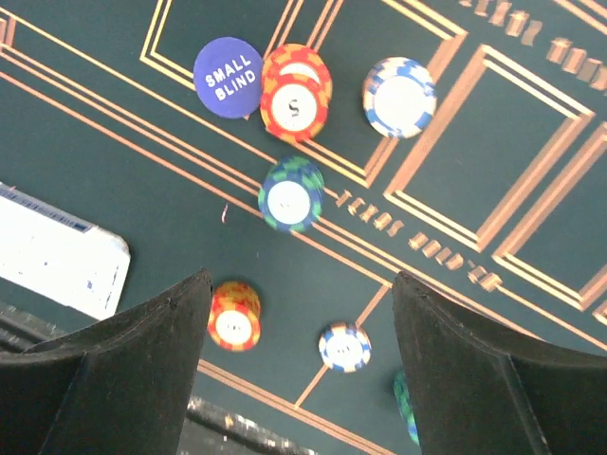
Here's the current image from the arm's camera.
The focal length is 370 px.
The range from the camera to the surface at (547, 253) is 26 cm.
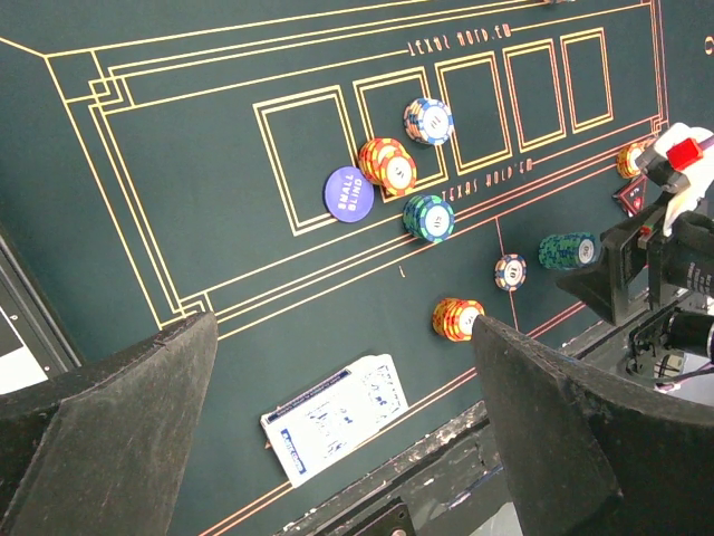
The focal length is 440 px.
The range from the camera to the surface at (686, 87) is 61 cm.
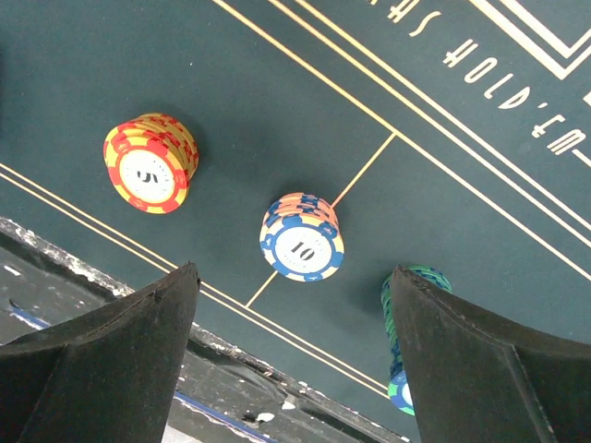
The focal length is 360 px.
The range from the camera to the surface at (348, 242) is 21 cm.
